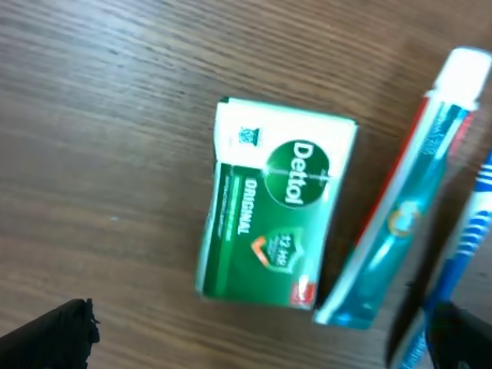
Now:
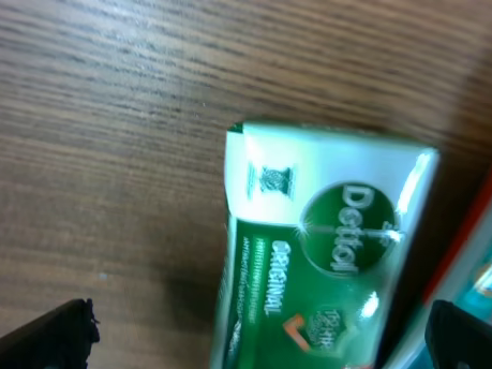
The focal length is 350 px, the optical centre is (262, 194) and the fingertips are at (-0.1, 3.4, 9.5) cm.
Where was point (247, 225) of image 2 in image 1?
[228, 166]
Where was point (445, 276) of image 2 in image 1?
[369, 223]
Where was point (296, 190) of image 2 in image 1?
[262, 143]
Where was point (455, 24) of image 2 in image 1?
[374, 46]
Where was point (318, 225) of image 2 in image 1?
[277, 169]
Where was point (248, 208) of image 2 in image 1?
[229, 154]
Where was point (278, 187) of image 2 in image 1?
[250, 140]
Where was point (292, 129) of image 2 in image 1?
[262, 103]
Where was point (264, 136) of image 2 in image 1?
[242, 106]
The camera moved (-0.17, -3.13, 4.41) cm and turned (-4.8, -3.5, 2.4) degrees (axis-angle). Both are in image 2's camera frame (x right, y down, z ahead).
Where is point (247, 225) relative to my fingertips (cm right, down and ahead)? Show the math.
In image 1: (228, 166)
Lens distortion: small
Corrected for the turn = (228, 166) rotated by (4.8, 3.5, -2.4) degrees = (247, 137)
Shift in y = 137 − 225 = -88 px
Pixels from centre = 137 − 194 = -57 px
Depth = (focal length × move down − pixels from centre × move ahead) / shift = (350 × (-3.13) − (-57) × 4.41) / (-88) = (-1095.5 − (-251.37)) / (-88) = -844.13 / (-88) = 9.6 cm
Right of the camera = (x − centre x) × depth / focal length = (247 − 262) × 9.6 / 350 = -0.4 cm
Down from the camera = (y − centre y) × depth / focal length = (225 − 194) × 9.6 / 350 = 0.9 cm
From the fingertips = (right, down, depth) − fingertips = (-0.4, 0.9, 9.6) − (-0.1, 3.4, 9.5) = (-0.3, -2.5, 0.1) cm
Would closing now pinch that exact spot? no
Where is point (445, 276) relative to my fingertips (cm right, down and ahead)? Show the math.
In image 1: (369, 223)
Lens distortion: small
Corrected for the turn = (369, 223) rotated by (4.8, 3.5, -2.4) degrees = (393, 189)
Shift in y = 189 − 276 = -87 px
Pixels from centre = 189 − 194 = -5 px
Depth = (focal length × move down − pixels from centre × move ahead) / shift = (350 × (-3.13) − (-5) × 4.41) / (-87) = (-1095.5 − (-22.05)) / (-87) = -1073.45 / (-87) = 12.3 cm
Right of the camera = (x − centre x) × depth / focal length = (445 − 262) × 12.3 / 350 = 6.4 cm
Down from the camera = (y − centre y) × depth / focal length = (276 − 194) × 12.3 / 350 = 2.9 cm
From the fingertips = (right, down, depth) − fingertips = (6.4, 2.9, 12.3) − (-0.1, 3.4, 9.5) = (6.5, -0.5, 2.8) cm
Would closing now pinch that exact spot? no
